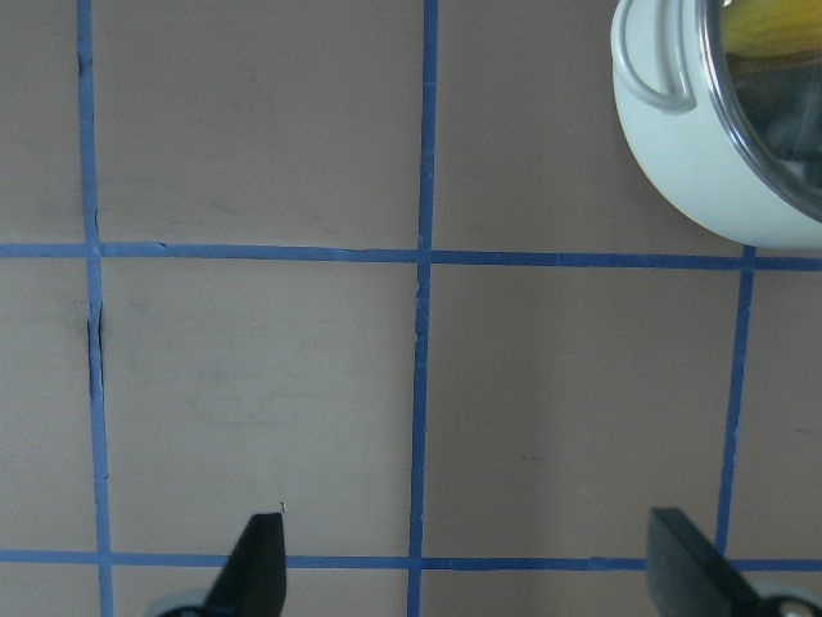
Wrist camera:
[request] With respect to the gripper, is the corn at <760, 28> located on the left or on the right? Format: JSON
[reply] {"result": "right"}
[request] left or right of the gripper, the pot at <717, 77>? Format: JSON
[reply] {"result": "right"}
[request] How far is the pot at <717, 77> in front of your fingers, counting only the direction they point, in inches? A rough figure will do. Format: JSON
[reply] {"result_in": 6}
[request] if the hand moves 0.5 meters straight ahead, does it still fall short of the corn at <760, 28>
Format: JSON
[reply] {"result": false}
